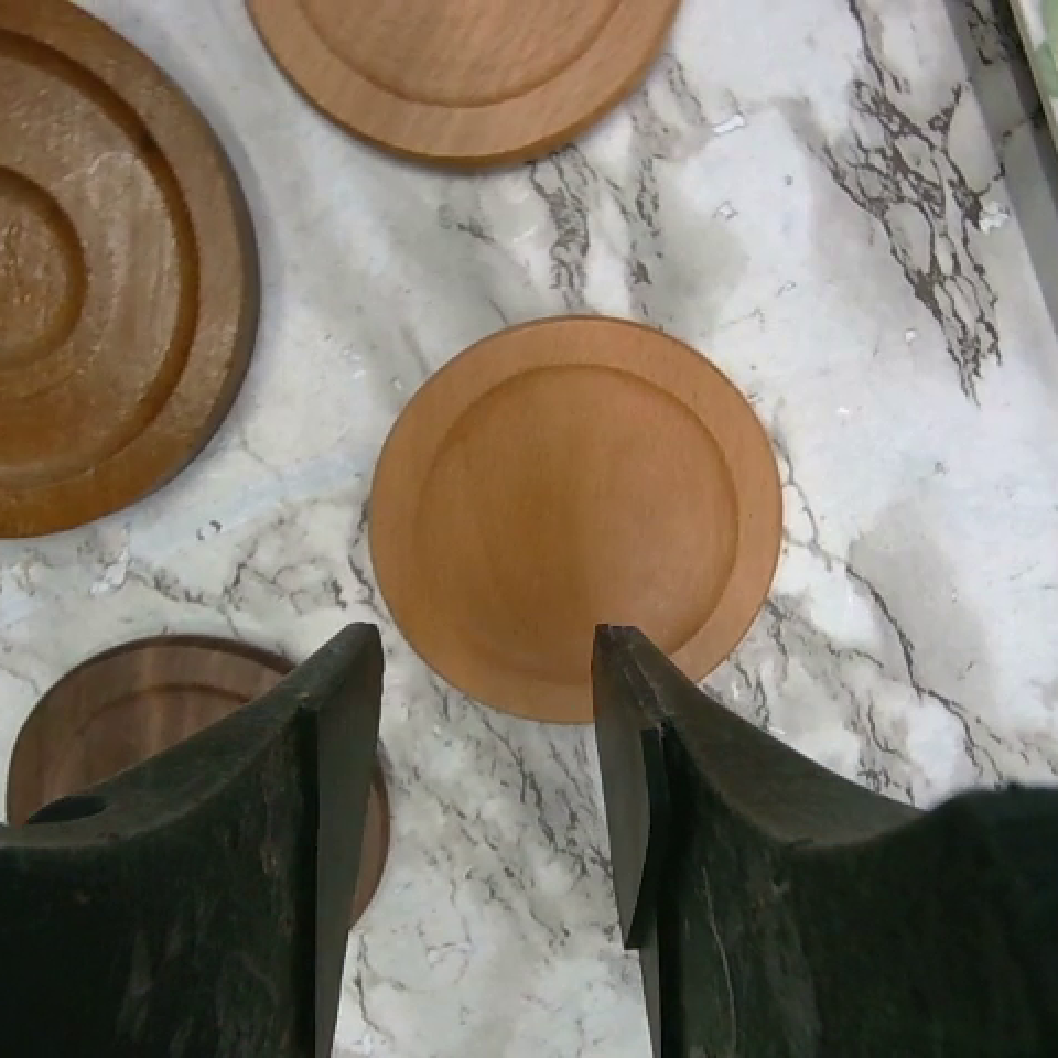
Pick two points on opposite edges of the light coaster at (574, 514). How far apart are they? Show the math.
True span ~ 9.0 cm
Opposite edges: (377, 588), (770, 442)
Span in the image = sqrt((770 - 377)**2 + (588 - 442)**2) = 419 px
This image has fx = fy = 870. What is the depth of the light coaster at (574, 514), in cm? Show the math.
Depth = focal length * true span / span in the image = 870 * 9.0 / 419 = 18.7 cm
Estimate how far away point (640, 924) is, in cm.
10.0
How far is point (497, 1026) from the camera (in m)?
0.221
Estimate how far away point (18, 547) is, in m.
0.194
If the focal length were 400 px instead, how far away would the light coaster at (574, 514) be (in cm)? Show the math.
Depth = focal length * true span / span in the image = 400 * 9.0 / 419 = 8.6 cm
